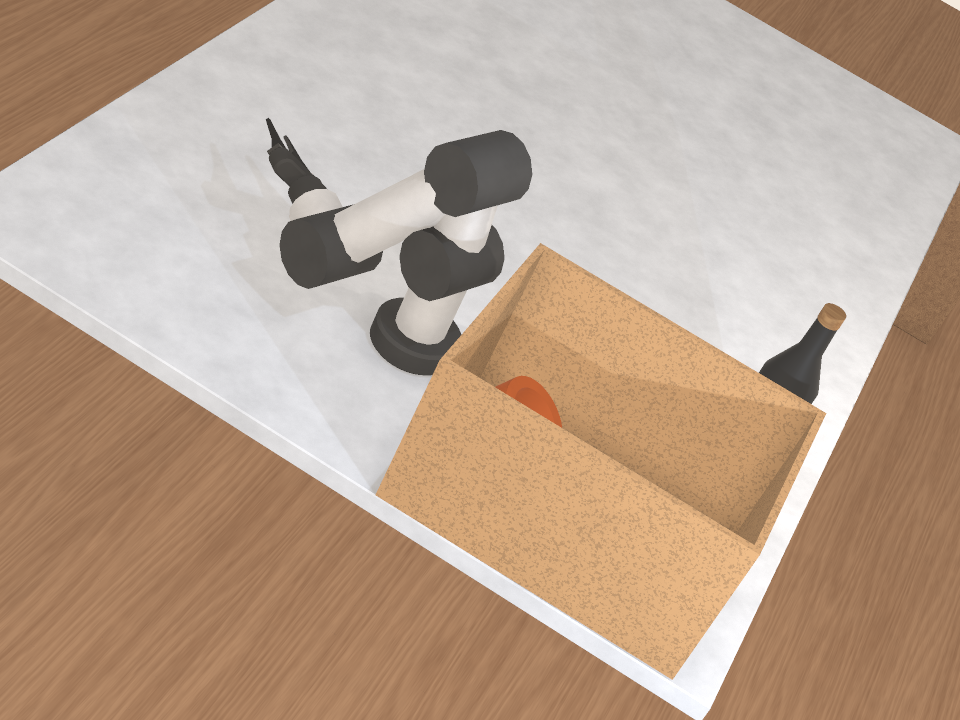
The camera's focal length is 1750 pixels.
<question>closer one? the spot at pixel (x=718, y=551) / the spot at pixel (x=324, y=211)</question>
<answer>the spot at pixel (x=718, y=551)</answer>
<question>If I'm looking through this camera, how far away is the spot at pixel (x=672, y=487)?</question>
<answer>2.22 m</answer>
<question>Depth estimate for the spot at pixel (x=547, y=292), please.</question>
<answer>2.15 m</answer>
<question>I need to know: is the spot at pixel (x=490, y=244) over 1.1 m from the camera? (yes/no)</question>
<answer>yes</answer>
